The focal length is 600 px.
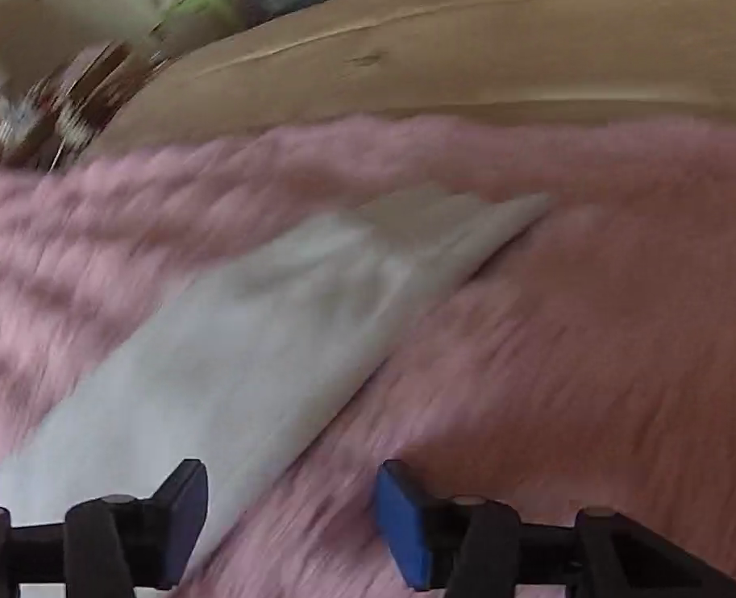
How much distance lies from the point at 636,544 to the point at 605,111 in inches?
12.37

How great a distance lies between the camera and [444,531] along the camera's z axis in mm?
96

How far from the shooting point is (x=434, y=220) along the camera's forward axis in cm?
25.3

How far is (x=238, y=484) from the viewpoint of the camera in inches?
7.59

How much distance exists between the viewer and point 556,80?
381 millimetres

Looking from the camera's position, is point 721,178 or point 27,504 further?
point 27,504

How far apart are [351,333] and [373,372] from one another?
21mm

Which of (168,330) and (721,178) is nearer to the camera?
(721,178)

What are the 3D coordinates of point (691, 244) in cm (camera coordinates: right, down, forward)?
(11.1, -2.0, 18.3)

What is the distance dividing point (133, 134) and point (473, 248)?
78.6cm

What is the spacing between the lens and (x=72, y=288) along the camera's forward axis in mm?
416

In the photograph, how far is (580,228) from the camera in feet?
0.693

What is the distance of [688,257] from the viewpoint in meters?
0.179

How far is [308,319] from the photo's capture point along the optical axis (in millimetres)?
232

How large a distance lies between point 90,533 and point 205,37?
2.355 m

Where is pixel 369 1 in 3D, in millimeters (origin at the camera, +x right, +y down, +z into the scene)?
(11, -375, 689)

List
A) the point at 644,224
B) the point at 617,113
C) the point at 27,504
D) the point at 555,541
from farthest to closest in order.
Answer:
the point at 617,113 > the point at 27,504 > the point at 644,224 > the point at 555,541
